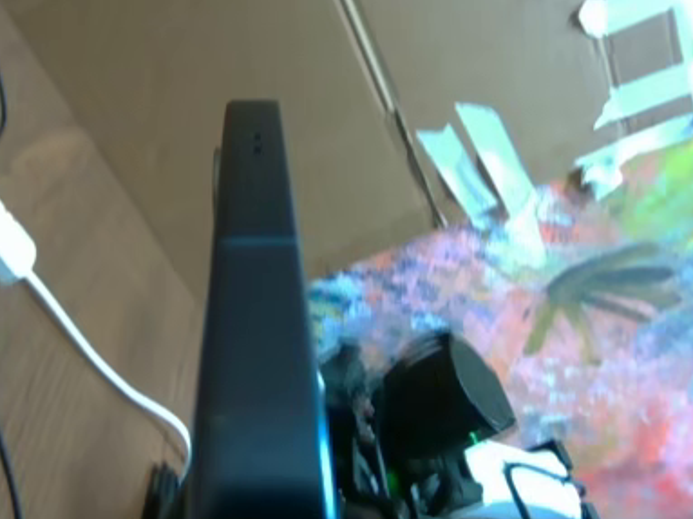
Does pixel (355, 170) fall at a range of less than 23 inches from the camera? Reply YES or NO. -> NO
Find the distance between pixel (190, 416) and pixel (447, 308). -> 20.6 inches
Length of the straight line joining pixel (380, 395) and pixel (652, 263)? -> 37.0 inches
